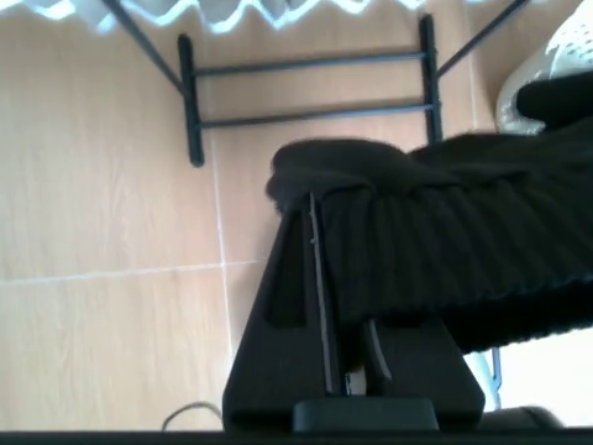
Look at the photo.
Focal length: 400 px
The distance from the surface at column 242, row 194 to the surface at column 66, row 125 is 0.6 m.
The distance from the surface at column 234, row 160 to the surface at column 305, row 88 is 0.3 m.
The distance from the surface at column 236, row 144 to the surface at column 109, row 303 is 0.6 m.
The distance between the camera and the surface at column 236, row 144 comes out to 1.3 m.
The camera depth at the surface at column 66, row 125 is 1.2 m.
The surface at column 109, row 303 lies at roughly 1.2 m from the camera.
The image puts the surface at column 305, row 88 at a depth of 1.3 m.
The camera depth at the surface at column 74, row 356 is 1.2 m.
